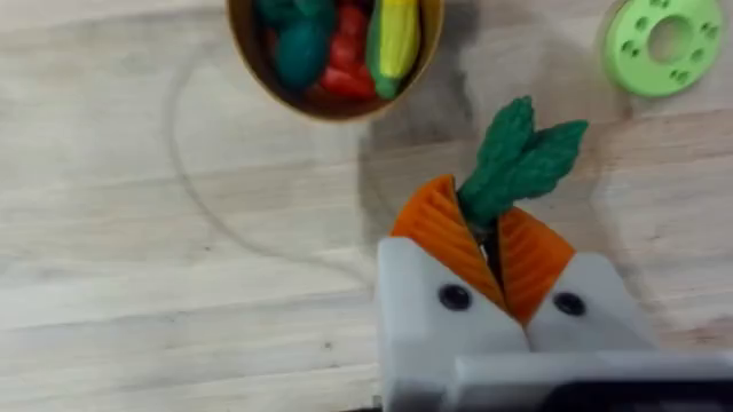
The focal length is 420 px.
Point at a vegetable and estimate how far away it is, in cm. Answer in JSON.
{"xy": [393, 38], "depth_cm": 29.6}
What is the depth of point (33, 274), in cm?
41.2
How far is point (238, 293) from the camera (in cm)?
41.6
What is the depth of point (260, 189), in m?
0.401
